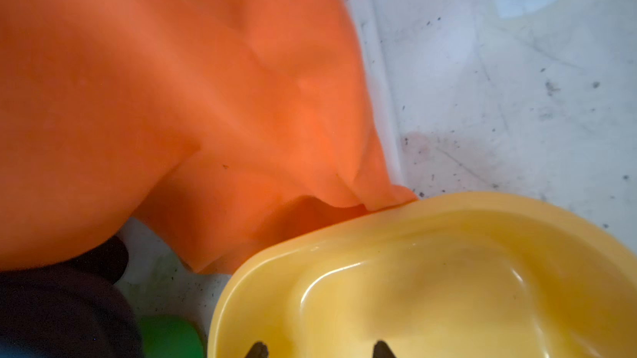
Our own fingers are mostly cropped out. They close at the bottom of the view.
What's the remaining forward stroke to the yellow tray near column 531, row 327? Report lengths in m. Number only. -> 0.023
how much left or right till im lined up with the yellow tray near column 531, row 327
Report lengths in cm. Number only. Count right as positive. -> 10.0
